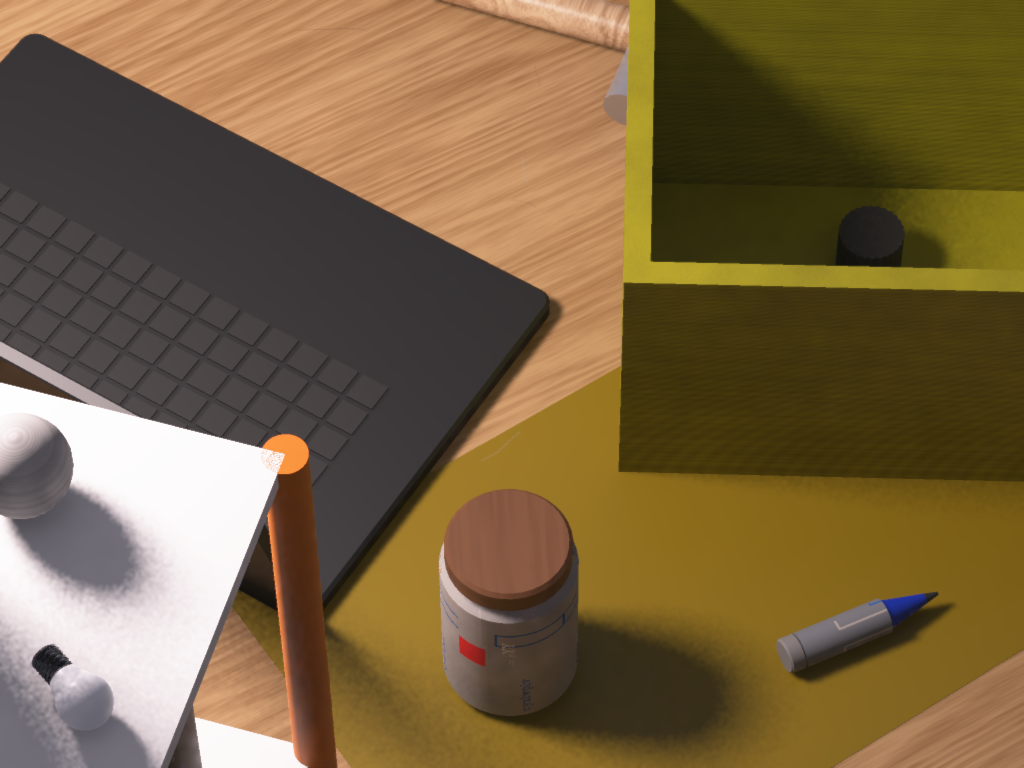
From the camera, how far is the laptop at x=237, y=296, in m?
roughly 2.11 metres
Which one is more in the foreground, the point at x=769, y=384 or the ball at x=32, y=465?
the ball at x=32, y=465
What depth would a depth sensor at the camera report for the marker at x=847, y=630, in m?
roughly 1.98 metres
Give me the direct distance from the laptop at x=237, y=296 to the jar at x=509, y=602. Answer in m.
roughly 0.31 metres
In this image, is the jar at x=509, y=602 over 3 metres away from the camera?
no
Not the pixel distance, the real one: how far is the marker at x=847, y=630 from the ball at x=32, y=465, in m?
roughly 0.64 metres
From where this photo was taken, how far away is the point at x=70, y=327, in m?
roughly 2.10 metres
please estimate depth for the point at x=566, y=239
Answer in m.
roughly 2.14 metres
